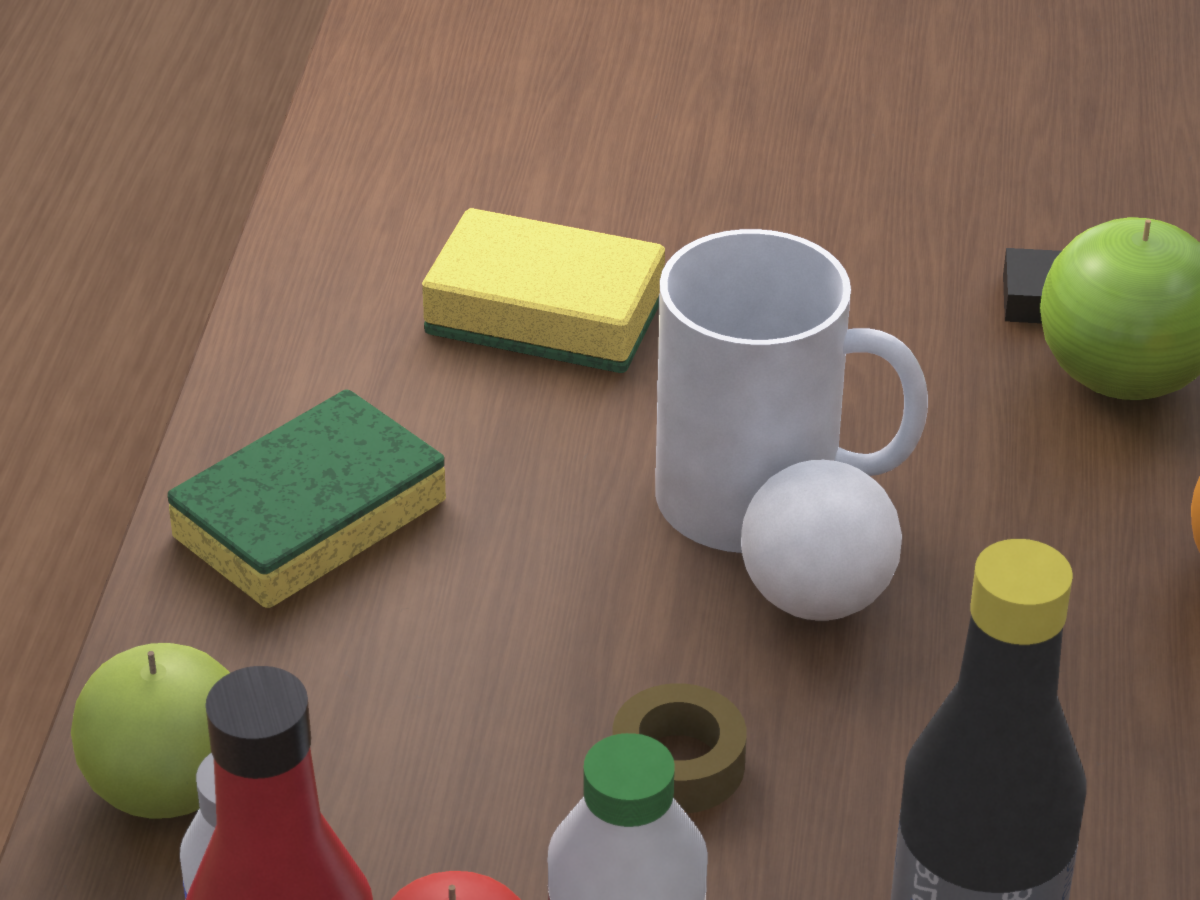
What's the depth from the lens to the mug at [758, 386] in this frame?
approximately 117.6cm
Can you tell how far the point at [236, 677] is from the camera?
approximately 85.1cm
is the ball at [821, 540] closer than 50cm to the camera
no
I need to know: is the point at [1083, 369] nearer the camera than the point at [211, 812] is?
no
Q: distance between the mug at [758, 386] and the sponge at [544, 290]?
approximately 18.2cm
